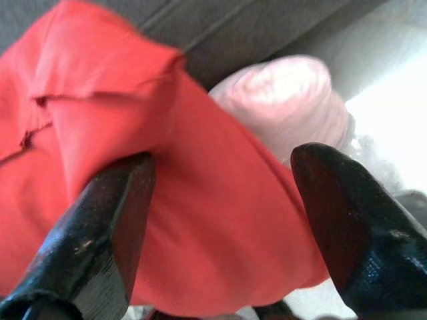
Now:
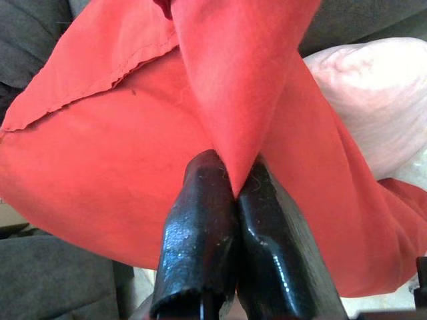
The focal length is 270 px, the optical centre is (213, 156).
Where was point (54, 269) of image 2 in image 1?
out of view
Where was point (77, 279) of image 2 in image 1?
out of view
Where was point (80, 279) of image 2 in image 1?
out of view
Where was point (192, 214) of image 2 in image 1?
moved
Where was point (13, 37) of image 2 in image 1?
out of view
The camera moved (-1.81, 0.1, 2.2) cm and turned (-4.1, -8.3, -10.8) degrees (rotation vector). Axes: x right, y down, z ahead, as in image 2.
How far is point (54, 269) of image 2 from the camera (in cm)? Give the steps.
Same point in image 1: out of view, so can't triangulate
Estimated depth: about 89.8 cm
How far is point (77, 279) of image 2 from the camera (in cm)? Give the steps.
Same point in image 1: out of view, so can't triangulate
Estimated depth: about 95.7 cm
